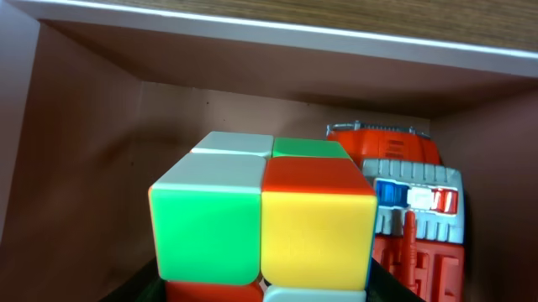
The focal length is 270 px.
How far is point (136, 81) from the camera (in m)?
0.17
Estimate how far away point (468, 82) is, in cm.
10.4
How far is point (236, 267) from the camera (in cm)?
6.4
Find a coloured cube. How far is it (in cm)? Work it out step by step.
Pixel: (318, 194)
Edges: (261, 221), (373, 225)
Size in the image = √((373 − 261)² + (225 − 221)²) = 112 px
Physical size ≈ 2.5 cm
Distance = focal length × physical size ÷ size in the image = 270 × 2.5 ÷ 112 = 6.0 cm
